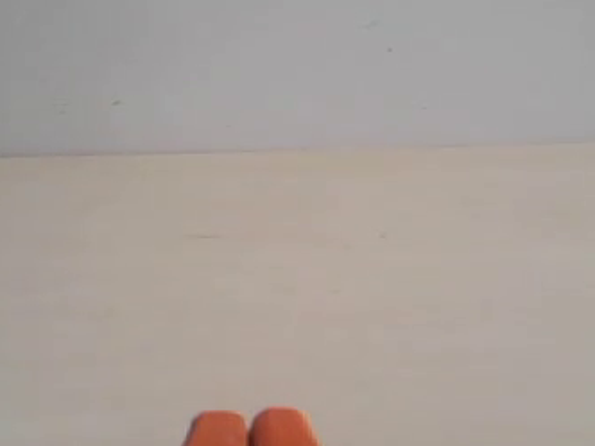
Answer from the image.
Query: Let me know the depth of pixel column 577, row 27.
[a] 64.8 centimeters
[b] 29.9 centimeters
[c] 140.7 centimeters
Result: [a] 64.8 centimeters
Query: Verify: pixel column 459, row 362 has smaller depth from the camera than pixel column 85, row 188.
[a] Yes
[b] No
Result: [a] Yes
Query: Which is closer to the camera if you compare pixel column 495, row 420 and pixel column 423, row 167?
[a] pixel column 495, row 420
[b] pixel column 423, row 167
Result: [a] pixel column 495, row 420
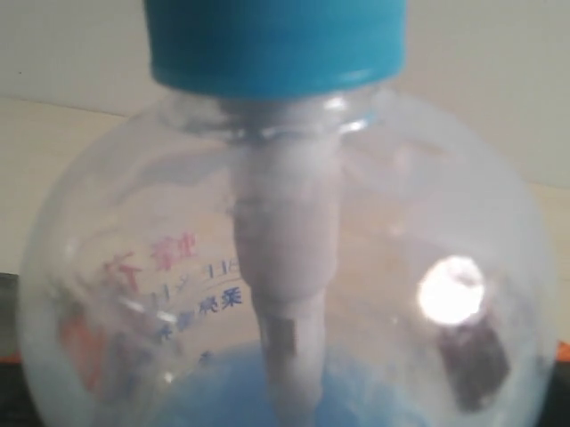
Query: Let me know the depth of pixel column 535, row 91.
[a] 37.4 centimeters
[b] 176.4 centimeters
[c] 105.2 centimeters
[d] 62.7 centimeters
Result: [a] 37.4 centimeters
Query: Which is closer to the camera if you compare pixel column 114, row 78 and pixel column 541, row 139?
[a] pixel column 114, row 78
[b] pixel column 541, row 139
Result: [b] pixel column 541, row 139
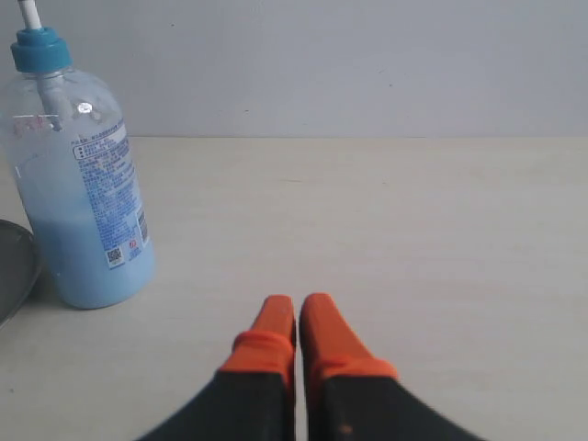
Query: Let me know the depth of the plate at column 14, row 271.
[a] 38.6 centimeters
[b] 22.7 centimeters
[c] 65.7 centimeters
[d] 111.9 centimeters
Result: [a] 38.6 centimeters
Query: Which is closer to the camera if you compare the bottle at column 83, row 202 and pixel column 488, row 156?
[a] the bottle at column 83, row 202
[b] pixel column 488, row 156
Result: [a] the bottle at column 83, row 202
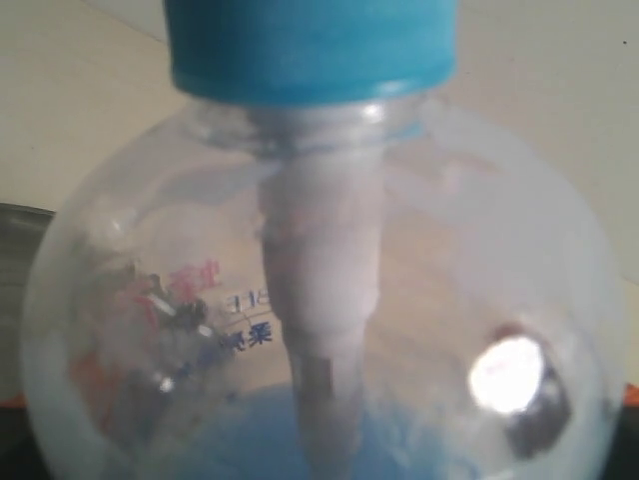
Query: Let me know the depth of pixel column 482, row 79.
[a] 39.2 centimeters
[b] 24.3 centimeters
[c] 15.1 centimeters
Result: [a] 39.2 centimeters
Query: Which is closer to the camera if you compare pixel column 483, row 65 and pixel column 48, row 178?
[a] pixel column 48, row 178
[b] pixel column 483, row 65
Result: [a] pixel column 48, row 178
